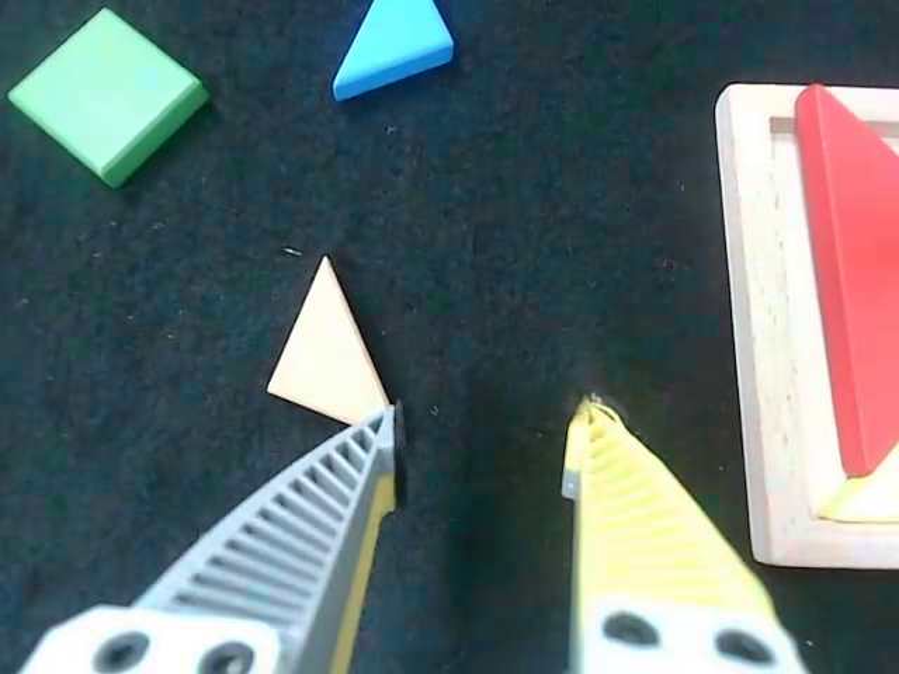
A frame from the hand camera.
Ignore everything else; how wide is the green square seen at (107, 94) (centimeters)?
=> 3.6cm
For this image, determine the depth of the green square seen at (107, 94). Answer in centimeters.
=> 16.1cm
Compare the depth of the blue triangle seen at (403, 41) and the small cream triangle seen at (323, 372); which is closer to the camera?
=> The small cream triangle
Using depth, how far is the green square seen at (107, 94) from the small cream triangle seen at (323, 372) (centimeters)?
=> 9.0cm
